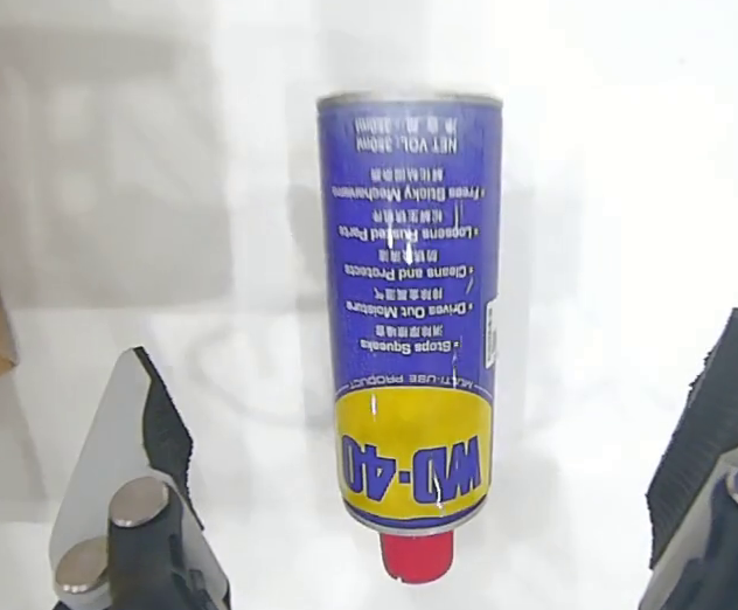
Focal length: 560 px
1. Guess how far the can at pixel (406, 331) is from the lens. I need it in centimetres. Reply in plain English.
The distance from the camera to the can at pixel (406, 331) is 20.0 centimetres.
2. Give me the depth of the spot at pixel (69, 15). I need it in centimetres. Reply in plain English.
In camera coordinates, the spot at pixel (69, 15) has a depth of 24.1 centimetres.
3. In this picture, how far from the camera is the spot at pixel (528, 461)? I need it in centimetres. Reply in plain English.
The spot at pixel (528, 461) is at a depth of 27.1 centimetres.
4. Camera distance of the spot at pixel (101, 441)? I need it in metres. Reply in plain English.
Seen from the camera, the spot at pixel (101, 441) lies at a depth of 0.101 metres.
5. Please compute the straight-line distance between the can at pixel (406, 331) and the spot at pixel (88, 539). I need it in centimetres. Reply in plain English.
Straight-line distance, the can at pixel (406, 331) to the spot at pixel (88, 539): 12.5 centimetres.
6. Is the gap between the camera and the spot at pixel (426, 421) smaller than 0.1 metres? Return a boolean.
False
